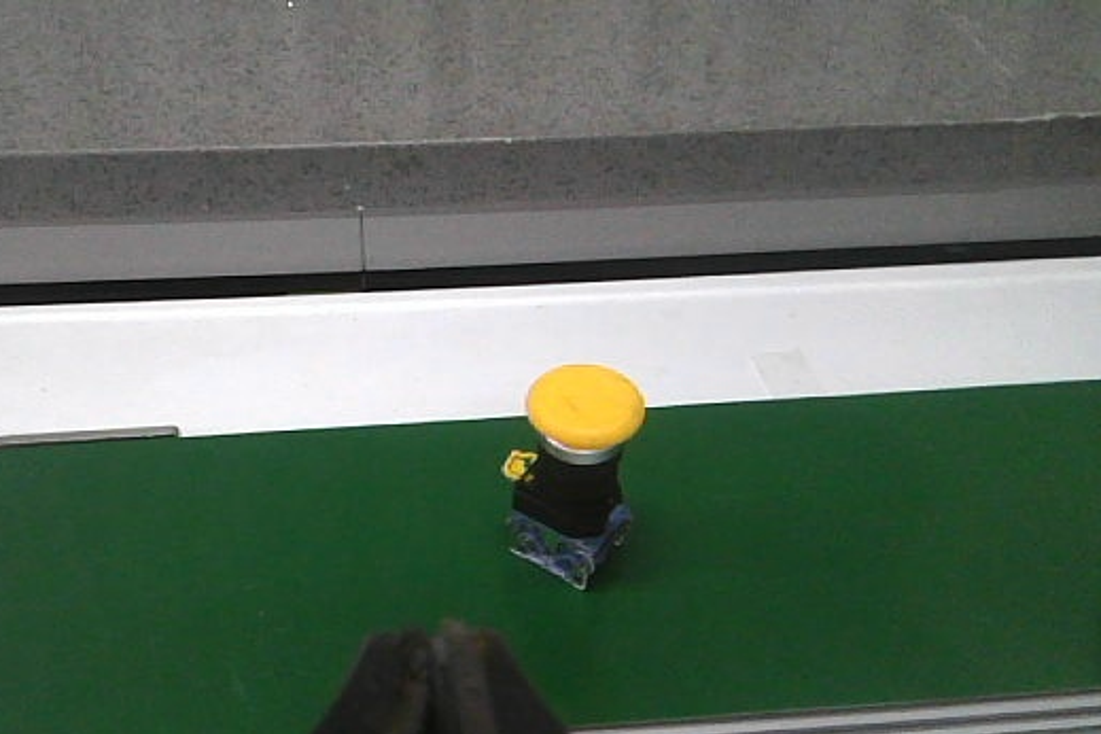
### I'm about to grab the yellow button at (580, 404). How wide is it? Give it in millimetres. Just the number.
37

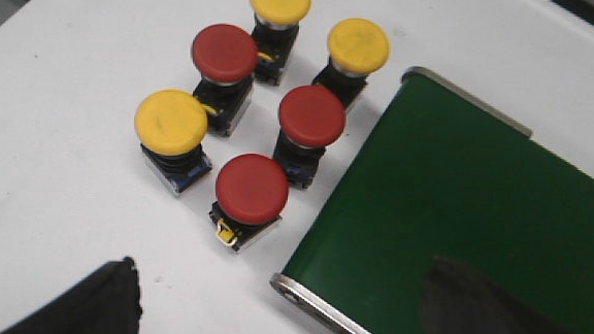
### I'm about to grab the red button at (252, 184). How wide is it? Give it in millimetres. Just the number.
37

